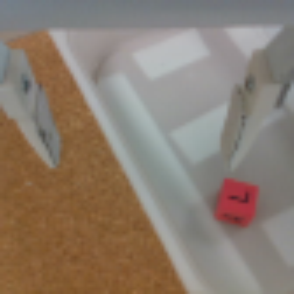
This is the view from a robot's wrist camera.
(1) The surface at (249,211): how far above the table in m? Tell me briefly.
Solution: Its height is 0.040 metres.
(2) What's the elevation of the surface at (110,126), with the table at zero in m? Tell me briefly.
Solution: It's 0.095 metres up.
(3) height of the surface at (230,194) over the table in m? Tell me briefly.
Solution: It's 0.039 metres up.
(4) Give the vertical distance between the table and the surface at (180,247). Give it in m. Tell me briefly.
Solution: Its height is 0.093 metres.
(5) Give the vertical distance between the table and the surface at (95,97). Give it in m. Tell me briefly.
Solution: It's 0.095 metres up.
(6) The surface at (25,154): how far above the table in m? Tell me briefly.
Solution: Its height is 0.000 metres.
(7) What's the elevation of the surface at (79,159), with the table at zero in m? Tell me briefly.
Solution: Its height is 0.000 metres.
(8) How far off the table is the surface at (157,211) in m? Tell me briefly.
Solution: Its height is 0.097 metres.
